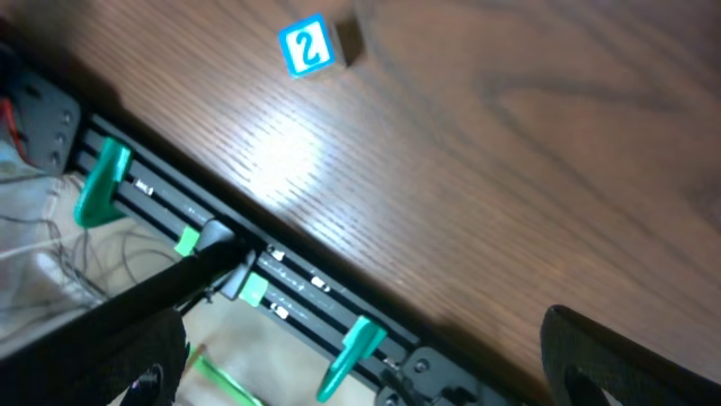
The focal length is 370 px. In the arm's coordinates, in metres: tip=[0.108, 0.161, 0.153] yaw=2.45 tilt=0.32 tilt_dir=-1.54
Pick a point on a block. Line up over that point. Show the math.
Block: at (309, 40)
Spot straight below the gripper: (409, 206)
Gap right in the picture ≈ -0.060 m
Gap up in the picture ≈ 0.106 m
Picture right, in the arm's axes = (cos(yaw), sin(yaw)) = (cos(2.45), sin(2.45)) = (-0.770, 0.638)
Picture up, in the arm's axes = (-sin(yaw), cos(yaw)) = (-0.638, -0.770)
Move = gap right * picture right + gap up * picture up = -0.060 * (-0.770, 0.638) + 0.106 * (-0.638, -0.770) = (-0.021, -0.120) m
New position = tip + move = (0.108, 0.161) + (-0.021, -0.120) = (0.087, 0.041) m
Distance to move = sqrt((-0.021)^2 + (-0.120)^2) = 0.122 m
Lined up to begin with (within 0.02 m)? 0.122 >= 0.02, so no
